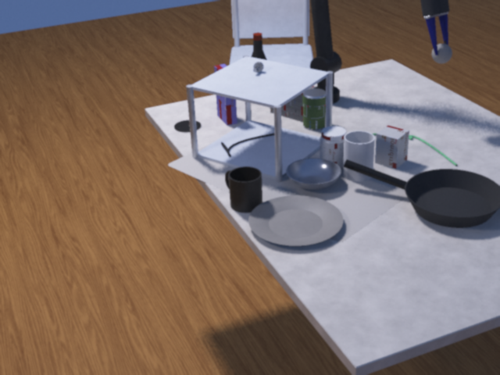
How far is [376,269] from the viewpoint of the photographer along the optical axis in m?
1.607

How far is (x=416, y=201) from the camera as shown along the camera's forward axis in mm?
1847

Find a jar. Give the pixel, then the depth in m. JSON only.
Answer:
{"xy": [333, 144], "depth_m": 1.966}

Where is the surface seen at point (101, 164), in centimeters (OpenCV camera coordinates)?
(-79.0, -12.2, 387.7)

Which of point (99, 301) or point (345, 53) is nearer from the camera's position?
point (99, 301)

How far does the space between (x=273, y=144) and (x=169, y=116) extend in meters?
0.412

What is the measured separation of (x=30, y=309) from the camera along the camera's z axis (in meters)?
2.828

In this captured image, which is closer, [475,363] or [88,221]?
[475,363]

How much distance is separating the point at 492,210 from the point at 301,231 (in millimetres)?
475

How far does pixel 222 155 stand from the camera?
2101 mm

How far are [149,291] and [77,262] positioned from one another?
1.295ft

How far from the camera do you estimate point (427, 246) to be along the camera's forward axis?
5.504 feet

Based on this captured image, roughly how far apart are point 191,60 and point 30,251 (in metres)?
2.439

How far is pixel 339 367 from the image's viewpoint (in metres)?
2.491

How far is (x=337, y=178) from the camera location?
1.899m

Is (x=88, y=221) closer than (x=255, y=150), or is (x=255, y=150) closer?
(x=255, y=150)

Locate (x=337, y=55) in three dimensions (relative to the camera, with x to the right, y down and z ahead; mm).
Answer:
(284, -430, 2382)

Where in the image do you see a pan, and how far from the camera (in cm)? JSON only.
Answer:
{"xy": [444, 194], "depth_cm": 186.8}

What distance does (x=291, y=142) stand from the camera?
7.071 ft
